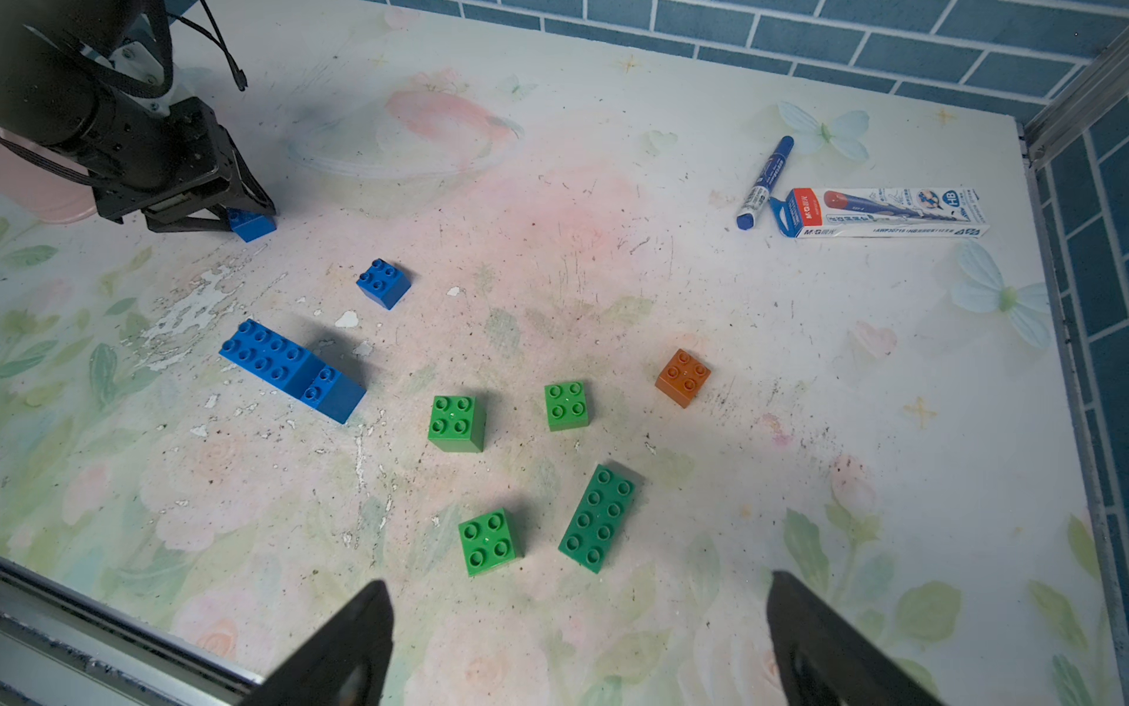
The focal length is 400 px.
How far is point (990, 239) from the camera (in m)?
0.391
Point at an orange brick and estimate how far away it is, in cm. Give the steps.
Position in the image: (684, 376)
Edges: (669, 396), (696, 360)
Apparent size = sqrt((696 - 669)^2 + (396 - 360)^2) = 45 px
Actual size: about 3.5 cm
Depth = focal length * actual size / apparent size = 400 * 3.5 / 45 = 31.1 cm
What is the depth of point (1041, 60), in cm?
40.6
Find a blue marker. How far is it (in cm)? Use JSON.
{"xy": [778, 157], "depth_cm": 41.0}
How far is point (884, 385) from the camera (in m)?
0.335
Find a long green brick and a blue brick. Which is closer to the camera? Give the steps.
Long green brick: at (593, 528), depth: about 27.9 cm
Blue brick: at (382, 280), depth: about 36.2 cm
Depths: 27.9 < 36.2
Closer to the camera: long green brick
